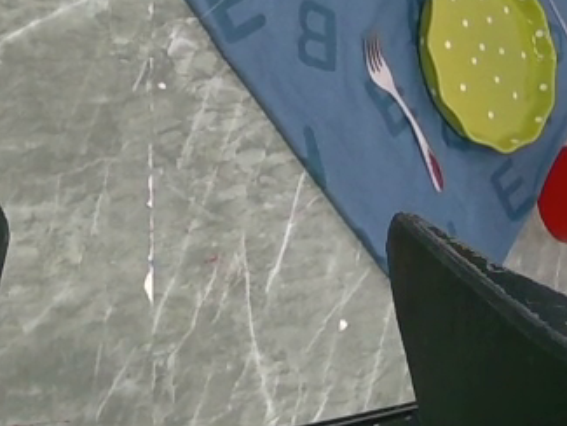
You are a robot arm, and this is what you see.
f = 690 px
### What's the difference between how far the point at <171, 377> is and how far the point at <562, 320> is from the camera in centimeters? Roughly is fine.
It's 39 cm farther away.

### ok so the point at <65, 295> and the point at <510, 234>, which one is further away from the camera in this shot
Probably the point at <510, 234>.

### From where this photo was taken, how far away is the point at <128, 280> in centimeters? Roughly is fine.
Roughly 46 cm from the viewpoint.

### Quick one: depth of the point at <88, 49> in centimeters? Roughly is fine.
Looks like 45 cm.

### Could you estimate how far the point at <449, 161> is from the camera in centimeters? Roughly is fine.
65 cm, roughly.

### What's the spatial distance between the point at <128, 280> and the point at <562, 320> in centimeters? Roughly is fine.
Roughly 40 cm.

